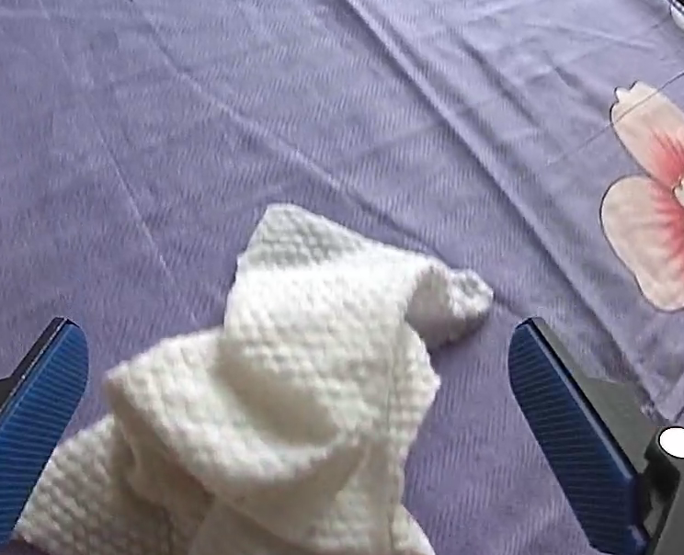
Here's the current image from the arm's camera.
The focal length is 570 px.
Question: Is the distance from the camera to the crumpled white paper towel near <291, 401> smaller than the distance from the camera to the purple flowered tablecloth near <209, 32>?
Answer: yes

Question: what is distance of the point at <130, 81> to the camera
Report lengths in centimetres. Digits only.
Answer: 18.1

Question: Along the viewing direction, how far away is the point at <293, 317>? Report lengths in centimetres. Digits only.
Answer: 13.0

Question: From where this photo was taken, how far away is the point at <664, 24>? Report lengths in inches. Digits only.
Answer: 11.3

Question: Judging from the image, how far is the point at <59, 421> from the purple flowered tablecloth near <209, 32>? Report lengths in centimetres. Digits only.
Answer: 16.0

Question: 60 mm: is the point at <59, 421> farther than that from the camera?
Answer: yes

